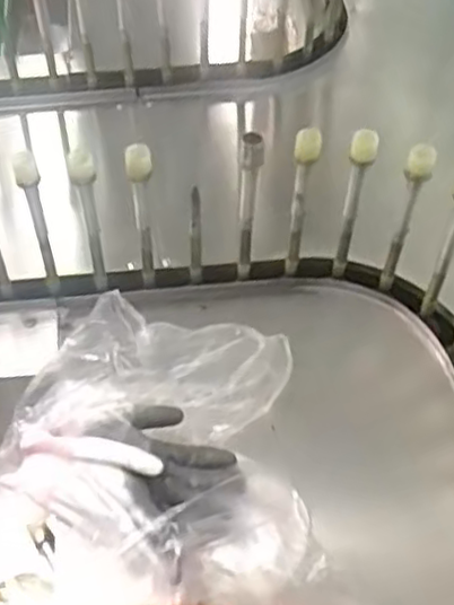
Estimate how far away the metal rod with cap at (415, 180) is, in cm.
76.1
